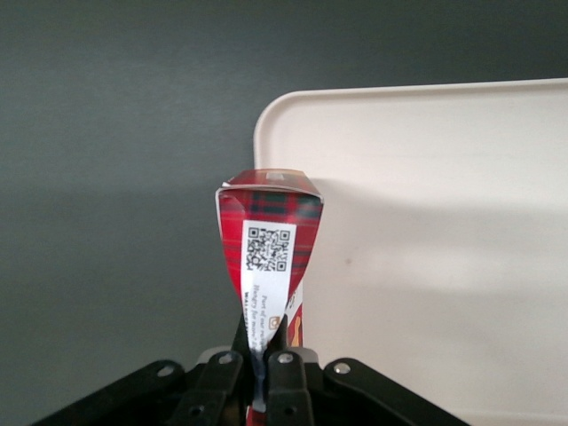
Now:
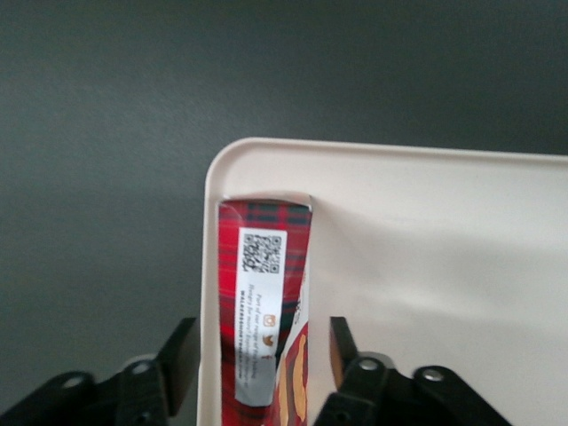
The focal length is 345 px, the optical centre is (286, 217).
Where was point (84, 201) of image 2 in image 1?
[143, 174]
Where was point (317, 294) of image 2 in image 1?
[367, 235]
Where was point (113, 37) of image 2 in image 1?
[151, 16]
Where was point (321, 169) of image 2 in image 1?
[361, 116]
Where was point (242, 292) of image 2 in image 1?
moved
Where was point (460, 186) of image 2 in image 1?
[497, 116]
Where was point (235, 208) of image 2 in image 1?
moved
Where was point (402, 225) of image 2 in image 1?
[443, 161]
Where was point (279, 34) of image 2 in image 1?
out of view
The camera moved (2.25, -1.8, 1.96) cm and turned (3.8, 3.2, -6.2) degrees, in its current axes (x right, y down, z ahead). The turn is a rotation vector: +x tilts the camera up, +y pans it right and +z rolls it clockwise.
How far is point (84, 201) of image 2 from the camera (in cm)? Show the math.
Same point in image 1: (143, 174)
Lens distortion: small
With the camera's turn undone = (143, 174) rotated by (-3.8, -3.2, 6.2) degrees = (125, 180)
Disparity in x = 125 - 84 = 41 px
Pixels from centre = 125 - 286 = -161 px
Depth = (focal length * move right - pixels from centre * move ahead) / disparity = (345 * 2.25 - (-161) * 1.96) / 41 = (776.25 - (-315.56)) / 41 = 1091.81 / 41 = 26.6 cm
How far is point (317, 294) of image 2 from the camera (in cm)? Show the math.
Same point in image 1: (367, 235)
Lens distortion: small
With the camera's turn undone = (367, 235) rotated by (-3.8, -3.2, 6.2) degrees = (344, 265)
Disparity in y = 265 - 294 = -29 px
Pixels from centre = 265 - 217 = 48 px
Depth = (focal length * move down - pixels from centre * move ahead) / disparity = (345 * (-1.8) - 48 * 1.96) / (-29) = (-621 - 94.08) / (-29) = -715.08 / (-29) = 24.7 cm
